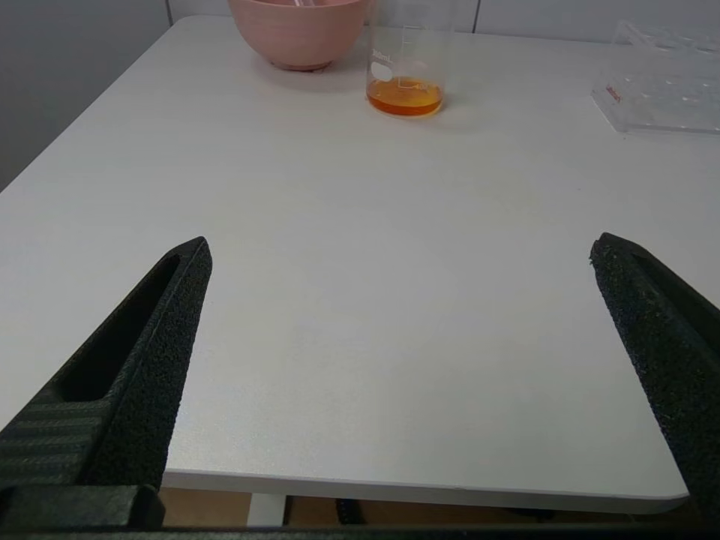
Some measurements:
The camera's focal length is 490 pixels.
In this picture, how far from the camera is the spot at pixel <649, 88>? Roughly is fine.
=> Looks like 45 centimeters.
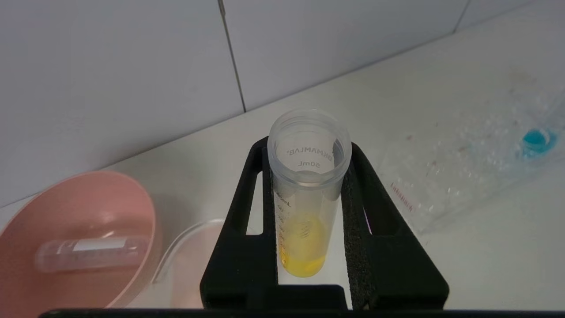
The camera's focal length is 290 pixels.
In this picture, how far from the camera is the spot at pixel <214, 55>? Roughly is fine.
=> Looks like 34 centimeters.
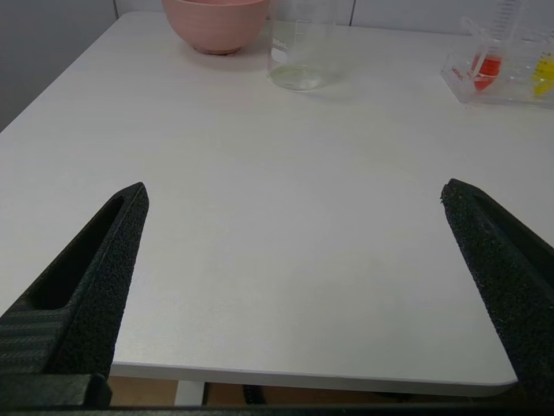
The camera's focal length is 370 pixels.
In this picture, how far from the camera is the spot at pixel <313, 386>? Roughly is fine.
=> Looks like 21 centimeters.
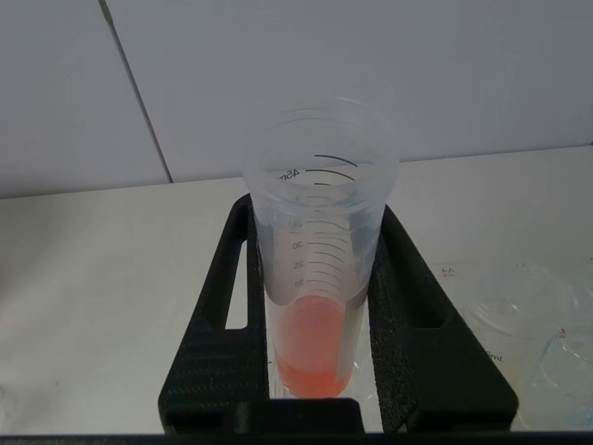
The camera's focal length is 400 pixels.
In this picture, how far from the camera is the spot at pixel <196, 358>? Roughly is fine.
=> Looks like 7 centimeters.
